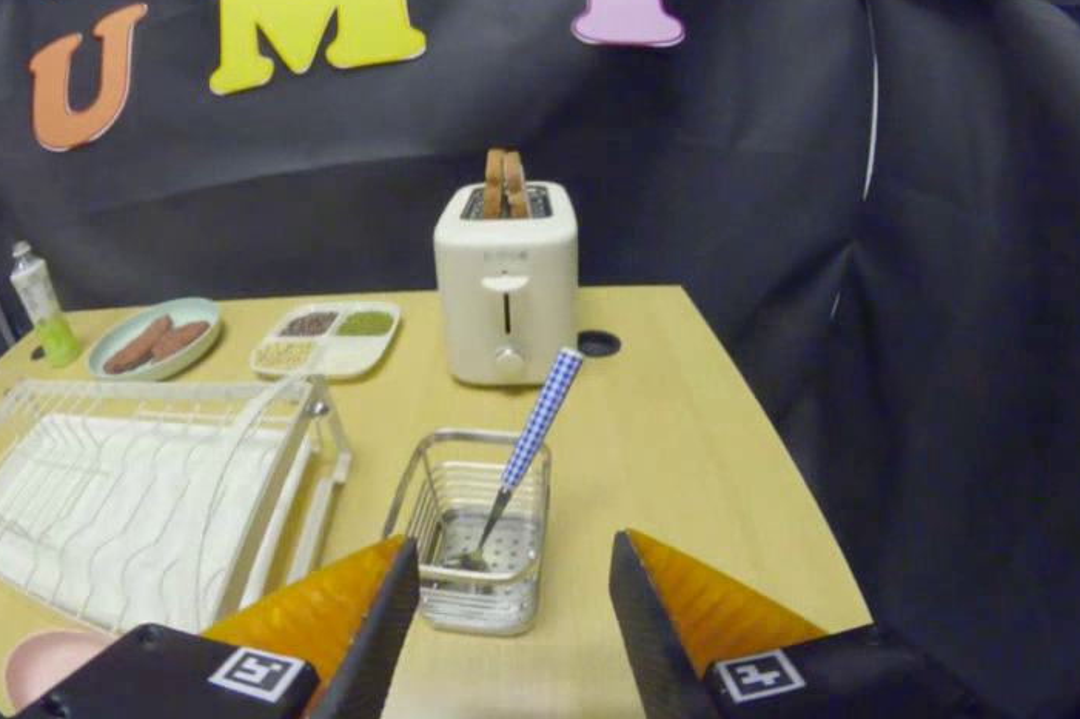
Q1. Can you estimate how wide the cream toaster actually is in cm?
A1. 11.3cm

Q2. From where this photo was taken, how far away is the cream toaster in cm?
A2. 37.5cm

